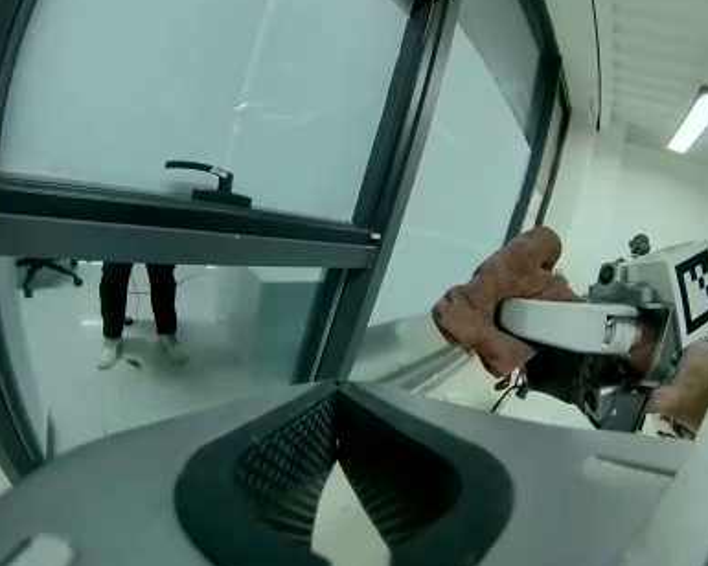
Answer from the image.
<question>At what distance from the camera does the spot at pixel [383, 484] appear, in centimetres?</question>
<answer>About 8.7 cm.</answer>
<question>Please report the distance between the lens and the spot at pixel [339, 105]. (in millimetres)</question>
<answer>The spot at pixel [339, 105] sits about 594 mm away.</answer>
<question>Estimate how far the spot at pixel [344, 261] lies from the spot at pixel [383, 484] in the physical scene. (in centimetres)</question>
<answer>approx 66.8 cm</answer>
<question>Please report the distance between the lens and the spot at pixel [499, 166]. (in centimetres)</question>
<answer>140.7 cm.</answer>
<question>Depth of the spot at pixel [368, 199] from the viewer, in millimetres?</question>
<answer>Its depth is about 751 mm.</answer>
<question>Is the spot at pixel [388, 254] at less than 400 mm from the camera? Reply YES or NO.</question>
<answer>NO</answer>
